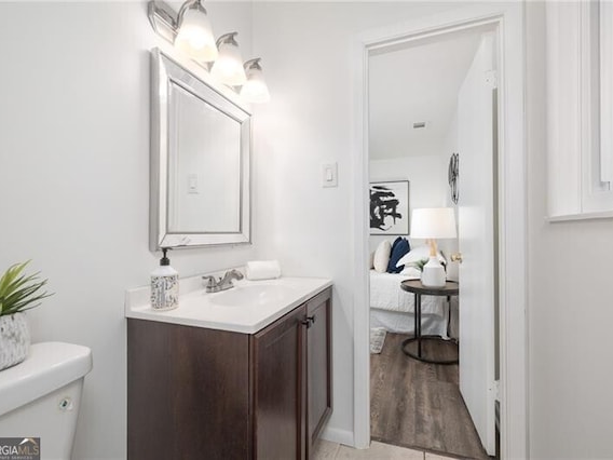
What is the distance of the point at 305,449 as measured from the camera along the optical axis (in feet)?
3.80

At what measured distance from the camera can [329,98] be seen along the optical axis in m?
1.55

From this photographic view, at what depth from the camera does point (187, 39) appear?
3.79 feet

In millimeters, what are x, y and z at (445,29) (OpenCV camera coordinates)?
(669, -963, 1350)

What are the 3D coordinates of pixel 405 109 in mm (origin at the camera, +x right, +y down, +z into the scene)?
(1048, -1271, 2982)

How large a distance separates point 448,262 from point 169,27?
3037mm

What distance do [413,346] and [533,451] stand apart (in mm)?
1522

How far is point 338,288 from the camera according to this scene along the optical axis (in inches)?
60.1

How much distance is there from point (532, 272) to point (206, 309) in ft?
4.43

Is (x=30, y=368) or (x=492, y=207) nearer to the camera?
(x=30, y=368)

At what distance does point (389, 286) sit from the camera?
2932 millimetres

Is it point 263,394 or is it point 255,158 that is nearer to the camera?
point 263,394

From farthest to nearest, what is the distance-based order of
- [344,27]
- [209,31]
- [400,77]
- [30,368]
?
[400,77] → [344,27] → [209,31] → [30,368]

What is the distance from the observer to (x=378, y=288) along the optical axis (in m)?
2.97

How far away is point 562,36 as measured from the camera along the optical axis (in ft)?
3.30

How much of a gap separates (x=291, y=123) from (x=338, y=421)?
1642 millimetres

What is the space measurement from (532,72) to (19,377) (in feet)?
6.23

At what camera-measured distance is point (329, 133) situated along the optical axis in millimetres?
1549

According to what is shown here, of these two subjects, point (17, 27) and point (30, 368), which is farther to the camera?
point (17, 27)

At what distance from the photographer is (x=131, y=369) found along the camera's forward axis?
0.99 m

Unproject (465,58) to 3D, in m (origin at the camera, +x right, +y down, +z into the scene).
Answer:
(1.21, -1.30, 2.13)

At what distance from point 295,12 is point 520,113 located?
132 centimetres

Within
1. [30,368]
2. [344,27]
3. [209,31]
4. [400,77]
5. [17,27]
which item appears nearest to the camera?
[30,368]
